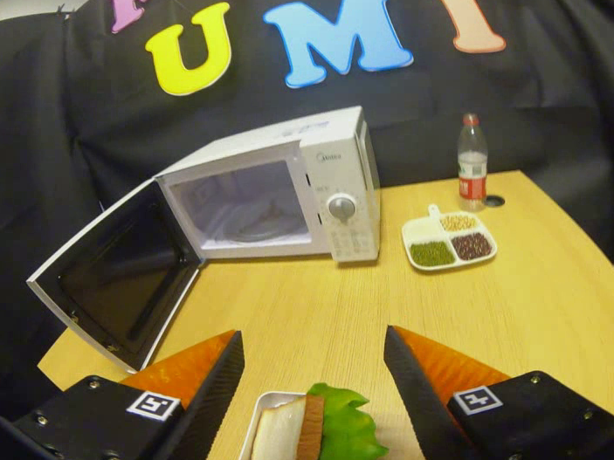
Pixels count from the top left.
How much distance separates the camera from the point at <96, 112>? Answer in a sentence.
The scene depth at the point at <96, 112> is 0.742 meters.
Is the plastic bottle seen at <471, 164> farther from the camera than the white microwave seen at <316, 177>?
yes
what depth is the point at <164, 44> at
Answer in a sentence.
The distance from the camera to the point at <164, 44> comes out to 0.604 meters.
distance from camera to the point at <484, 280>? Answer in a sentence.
The point at <484, 280> sits 0.359 meters from the camera.
